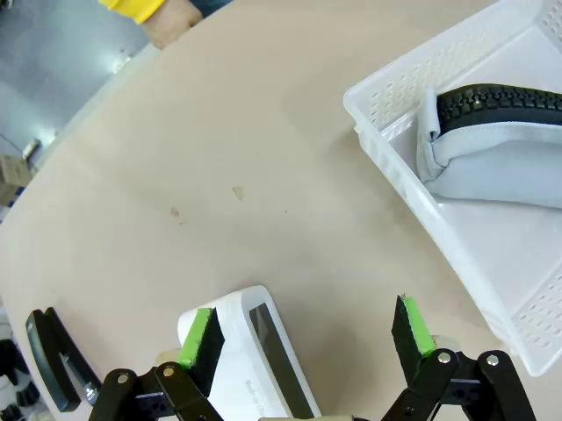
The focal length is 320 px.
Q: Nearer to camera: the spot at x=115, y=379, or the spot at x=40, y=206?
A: The spot at x=115, y=379.
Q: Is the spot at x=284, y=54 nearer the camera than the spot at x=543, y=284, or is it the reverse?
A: The spot at x=543, y=284.
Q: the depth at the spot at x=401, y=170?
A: 0.168 m.
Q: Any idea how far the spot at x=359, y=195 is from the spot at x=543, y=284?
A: 0.184 m.
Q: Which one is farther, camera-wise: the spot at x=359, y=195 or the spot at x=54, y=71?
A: The spot at x=54, y=71.
